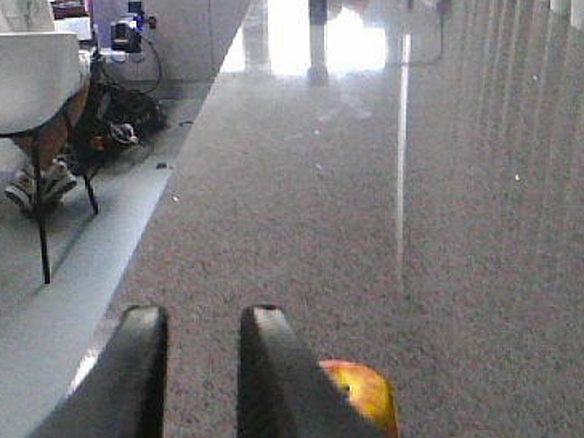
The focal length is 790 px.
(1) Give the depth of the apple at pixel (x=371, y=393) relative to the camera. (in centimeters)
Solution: 47.7 cm
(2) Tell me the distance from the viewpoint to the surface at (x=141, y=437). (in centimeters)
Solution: 8.5 cm
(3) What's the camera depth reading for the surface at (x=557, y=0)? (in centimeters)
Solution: 171.5 cm
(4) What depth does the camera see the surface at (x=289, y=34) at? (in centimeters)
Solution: 164.9 cm
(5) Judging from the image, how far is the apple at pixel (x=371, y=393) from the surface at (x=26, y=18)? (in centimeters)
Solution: 202.2 cm
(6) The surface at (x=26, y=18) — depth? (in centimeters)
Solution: 219.9 cm
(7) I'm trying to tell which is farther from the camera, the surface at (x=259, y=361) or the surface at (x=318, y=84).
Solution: The surface at (x=318, y=84)
